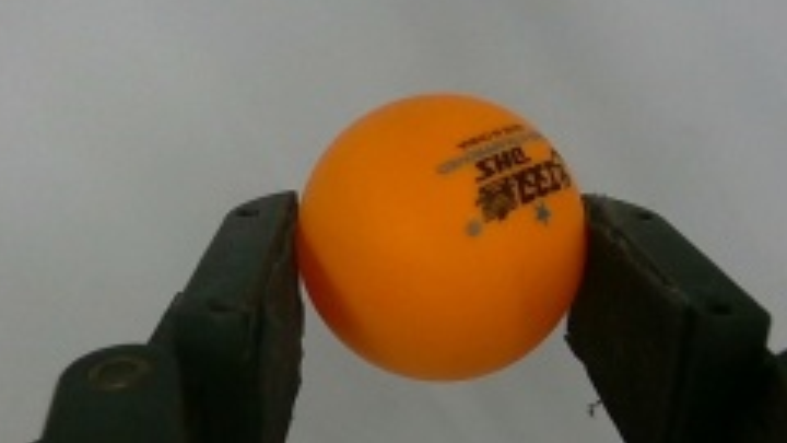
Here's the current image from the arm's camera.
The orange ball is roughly 3.3 centimetres across.
